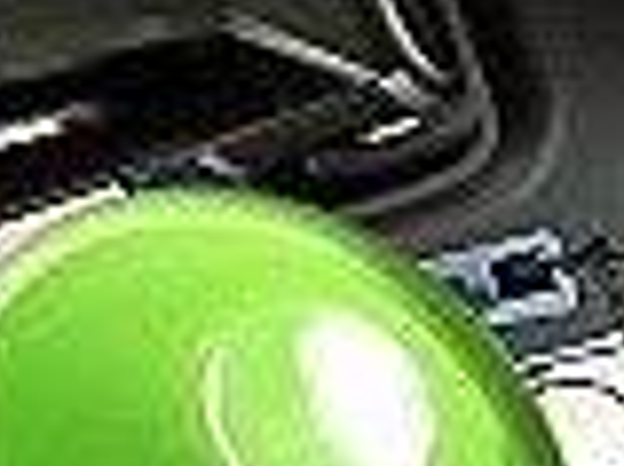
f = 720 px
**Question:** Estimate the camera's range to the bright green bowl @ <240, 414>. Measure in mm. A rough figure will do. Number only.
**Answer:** 175

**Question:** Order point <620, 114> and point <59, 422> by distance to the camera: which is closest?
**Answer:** point <59, 422>

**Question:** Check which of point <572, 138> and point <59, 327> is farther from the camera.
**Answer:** point <572, 138>

